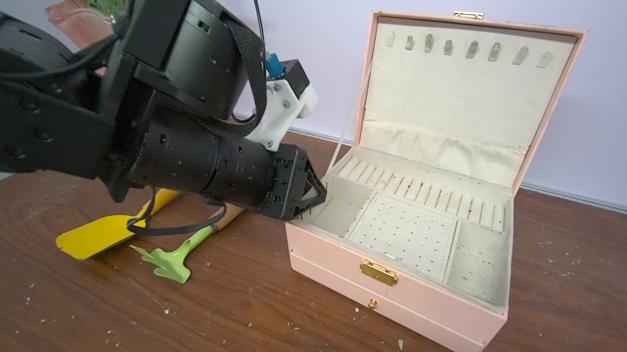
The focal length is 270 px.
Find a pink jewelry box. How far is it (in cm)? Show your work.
Pixel: (405, 240)
Endpoints: (384, 315), (469, 14)
Span in pixels = √((469 − 384)² + (315 − 14)²) = 313 px
Actual span ≈ 34.7 cm
Distance = focal length × actual span / span in pixels = 270 × 34.7 / 313 = 29.9 cm
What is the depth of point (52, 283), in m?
0.340
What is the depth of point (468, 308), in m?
0.251
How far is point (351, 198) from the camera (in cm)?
39.1
